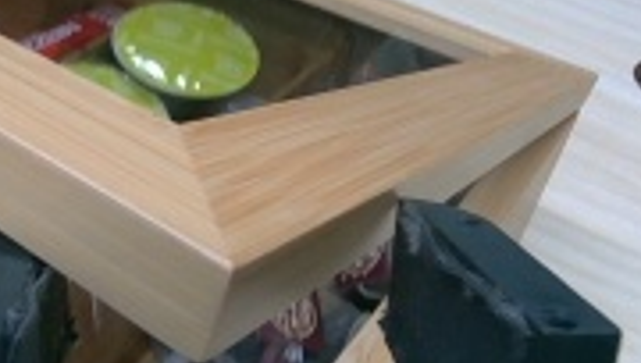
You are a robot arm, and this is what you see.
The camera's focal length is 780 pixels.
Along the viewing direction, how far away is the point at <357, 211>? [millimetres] approximately 97 millimetres
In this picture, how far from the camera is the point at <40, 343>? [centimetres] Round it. approximately 7 centimetres
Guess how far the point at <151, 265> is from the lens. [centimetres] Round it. approximately 8 centimetres
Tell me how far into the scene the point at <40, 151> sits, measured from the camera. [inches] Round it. approximately 3 inches
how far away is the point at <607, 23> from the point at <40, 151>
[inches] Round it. approximately 17 inches
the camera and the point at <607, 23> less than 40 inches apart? yes
